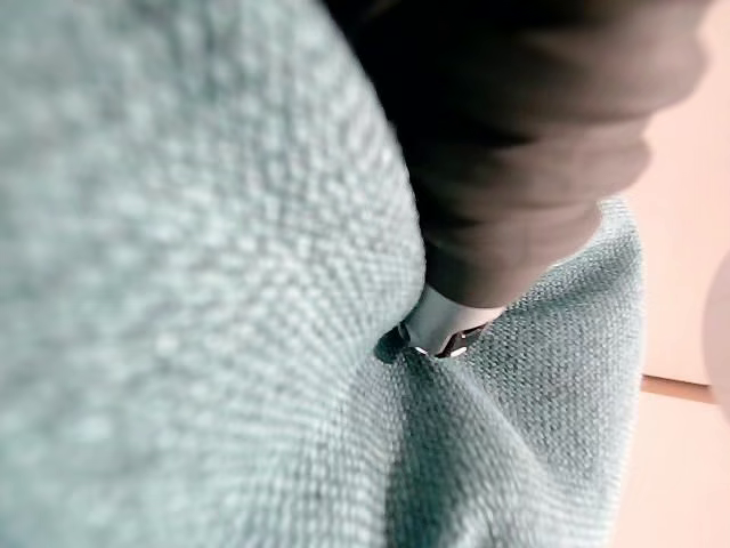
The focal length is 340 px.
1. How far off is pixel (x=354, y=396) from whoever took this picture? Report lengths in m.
0.079m.
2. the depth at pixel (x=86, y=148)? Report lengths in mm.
44mm.
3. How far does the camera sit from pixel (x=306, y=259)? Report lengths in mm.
62mm.
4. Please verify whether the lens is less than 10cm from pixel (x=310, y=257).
Yes.
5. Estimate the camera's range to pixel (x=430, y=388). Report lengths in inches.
3.3in.
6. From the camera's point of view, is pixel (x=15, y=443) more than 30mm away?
Yes.
